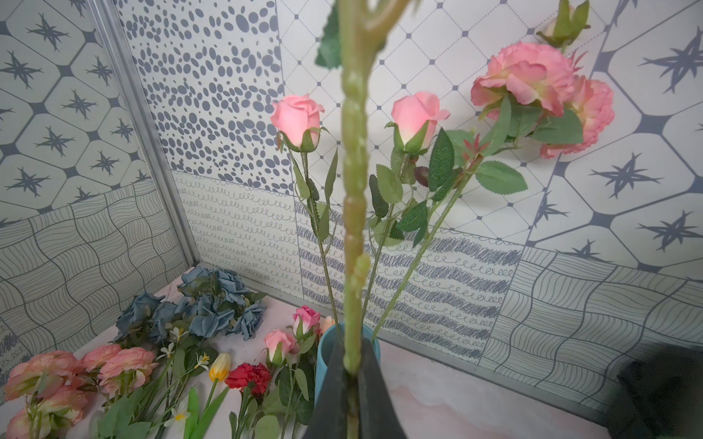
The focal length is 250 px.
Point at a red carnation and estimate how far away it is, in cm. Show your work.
Location: (250, 372)
Opposite edges: (232, 370), (269, 383)
Apparent size = √((269 − 232)² + (383 − 370)²) = 39 px
Real size ≈ 6.4 cm
Depth = focal length × real size ÷ apparent size = 250 × 6.4 ÷ 39 = 41.0 cm
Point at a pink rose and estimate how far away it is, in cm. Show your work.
Location: (296, 115)
Opposite edges: (273, 115), (320, 124)
Apparent size = √((320 − 273)² + (124 − 115)²) = 48 px
Real size ≈ 5.2 cm
Depth = focal length × real size ÷ apparent size = 250 × 5.2 ÷ 48 = 27.1 cm
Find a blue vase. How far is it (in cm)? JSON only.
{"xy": [328, 339], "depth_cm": 29.6}
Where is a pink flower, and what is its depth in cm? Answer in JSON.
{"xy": [531, 67], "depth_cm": 19.7}
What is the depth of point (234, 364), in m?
0.477
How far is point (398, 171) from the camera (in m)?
0.279
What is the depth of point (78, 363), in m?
0.408
